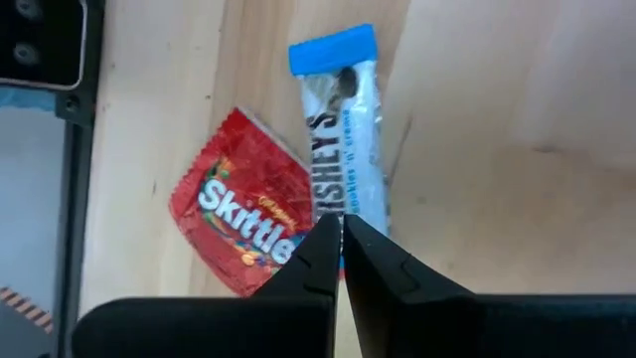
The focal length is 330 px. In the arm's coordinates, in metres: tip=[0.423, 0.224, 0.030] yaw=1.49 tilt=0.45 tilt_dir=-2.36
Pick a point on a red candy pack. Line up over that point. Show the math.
Red candy pack: at (241, 197)
Where the gripper would land: (362, 220)
Offset right in the picture ≈ -0.051 m
Offset up in the picture ≈ 0.008 m
Picture right, in the arm's axes = (cos(yaw), sin(yaw)) = (cos(1.49), sin(1.49)) = (0.081, 0.997)
Picture up, in the arm's axes = (-sin(yaw), cos(yaw)) = (-0.997, 0.081)
Move = offset right · picture right + offset up · picture up = -0.051 · (0.081, 0.997) + 0.008 · (-0.997, 0.081) = (-0.012, -0.050) m
New position = tip + move = (0.423, 0.224) + (-0.012, -0.050) = (0.411, 0.174) m
Length of the move = √((-0.012)² + (-0.050)²) = 0.051 m
Lined up before moving (within 0.02 m)? 0.051 ≥ 0.02, so no
